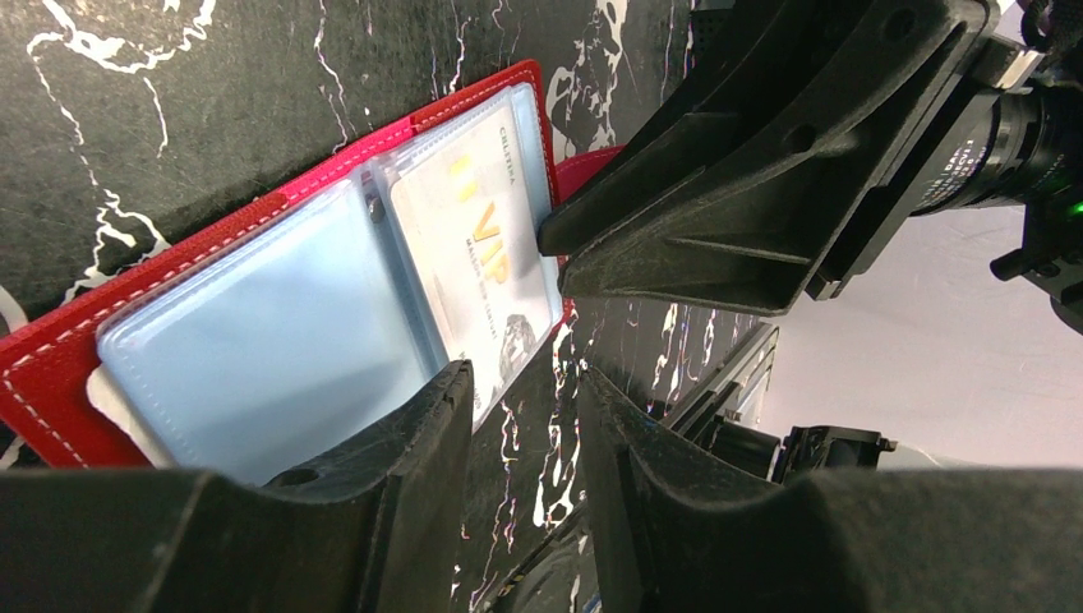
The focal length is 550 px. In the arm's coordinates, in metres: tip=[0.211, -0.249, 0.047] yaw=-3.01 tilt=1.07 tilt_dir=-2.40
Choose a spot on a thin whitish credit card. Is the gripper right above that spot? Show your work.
Thin whitish credit card: at (460, 203)
Spot straight below the gripper: (447, 354)
Offset right in the picture ≈ 0.006 m
Offset up in the picture ≈ 0.043 m
Picture right, in the arm's axes = (cos(yaw), sin(yaw)) = (cos(-3.01), sin(-3.01)) = (-0.991, -0.131)
Picture up, in the arm's axes = (-sin(yaw), cos(yaw)) = (0.131, -0.991)
Move = offset right × picture right + offset up × picture up = 0.006 × (-0.991, -0.131) + 0.043 × (0.131, -0.991) = (0.000, -0.043) m
Target = tip + move = (0.211, -0.249) + (0.000, -0.043) = (0.211, -0.292) m
Distance to move = √(0.000² + (-0.043)²) = 0.043 m
Lined up (within 0.02 m)? 0.043 ≥ 0.02, so no
